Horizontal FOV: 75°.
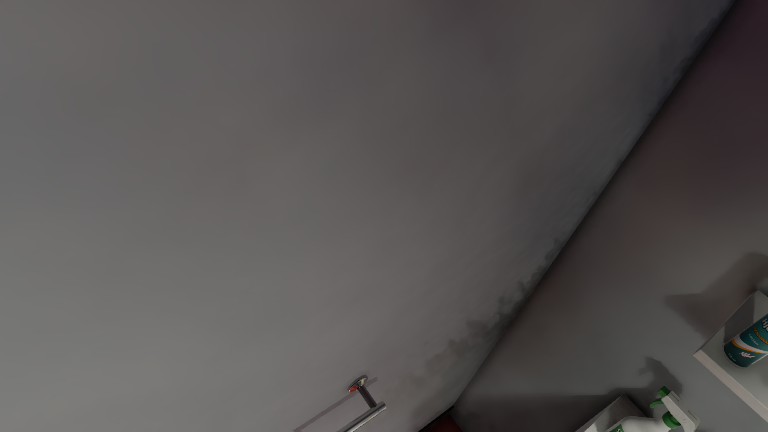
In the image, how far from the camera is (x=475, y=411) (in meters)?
1.975

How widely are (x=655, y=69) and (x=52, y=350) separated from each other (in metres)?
0.904

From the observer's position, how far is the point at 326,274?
0.611 meters

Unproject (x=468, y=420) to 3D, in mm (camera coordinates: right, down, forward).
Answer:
(344, 833, 2044)

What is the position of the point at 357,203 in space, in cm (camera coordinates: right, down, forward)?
(-2.9, -1.4, 54.3)

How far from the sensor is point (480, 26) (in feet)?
1.520

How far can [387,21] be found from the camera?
38.8cm

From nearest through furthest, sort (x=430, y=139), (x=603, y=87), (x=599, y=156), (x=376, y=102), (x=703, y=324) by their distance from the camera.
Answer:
1. (x=376, y=102)
2. (x=430, y=139)
3. (x=603, y=87)
4. (x=599, y=156)
5. (x=703, y=324)

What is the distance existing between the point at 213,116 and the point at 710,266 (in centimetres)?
105.6

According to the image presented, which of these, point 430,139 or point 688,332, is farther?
point 688,332

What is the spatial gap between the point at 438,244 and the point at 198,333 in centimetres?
37.8

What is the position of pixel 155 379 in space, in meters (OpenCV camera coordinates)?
(-0.244, 0.175, 0.536)

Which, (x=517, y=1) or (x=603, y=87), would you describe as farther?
(x=603, y=87)

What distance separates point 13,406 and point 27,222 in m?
0.212

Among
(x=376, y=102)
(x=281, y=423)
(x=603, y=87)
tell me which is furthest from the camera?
(x=281, y=423)

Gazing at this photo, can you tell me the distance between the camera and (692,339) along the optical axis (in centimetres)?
112.0

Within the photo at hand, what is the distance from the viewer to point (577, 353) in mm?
1419

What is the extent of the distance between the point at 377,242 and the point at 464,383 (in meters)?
1.422

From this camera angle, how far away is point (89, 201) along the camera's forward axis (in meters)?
0.334

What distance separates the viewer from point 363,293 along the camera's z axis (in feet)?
2.364

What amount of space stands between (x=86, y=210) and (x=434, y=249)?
1.704ft

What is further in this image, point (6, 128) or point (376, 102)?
point (376, 102)

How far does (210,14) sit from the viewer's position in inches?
11.69
